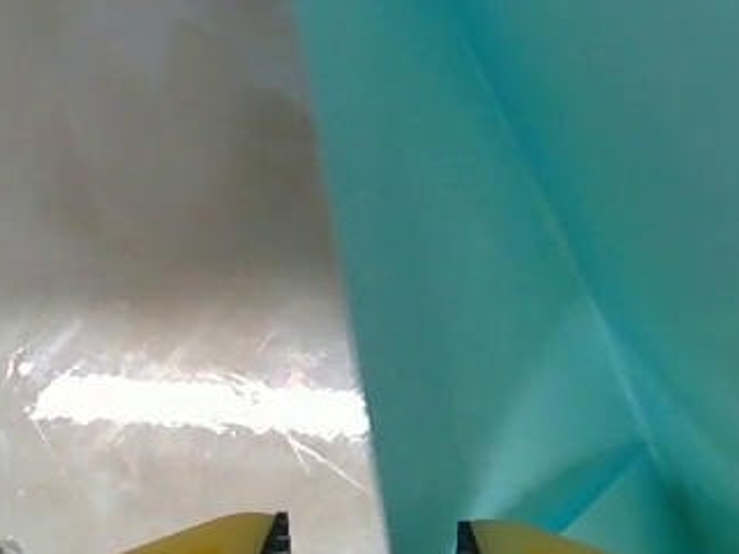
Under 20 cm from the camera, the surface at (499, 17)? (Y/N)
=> Y
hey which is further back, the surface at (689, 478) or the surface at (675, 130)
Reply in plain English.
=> Looks like the surface at (689, 478).
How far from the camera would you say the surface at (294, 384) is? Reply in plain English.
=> Roughly 12.8 cm from the viewpoint.
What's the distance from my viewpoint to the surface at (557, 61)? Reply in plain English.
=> About 11.8 cm from the camera.
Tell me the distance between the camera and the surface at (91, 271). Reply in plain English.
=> It's roughly 11.9 cm from the lens.
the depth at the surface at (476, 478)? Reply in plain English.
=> I'd say 13.3 cm.
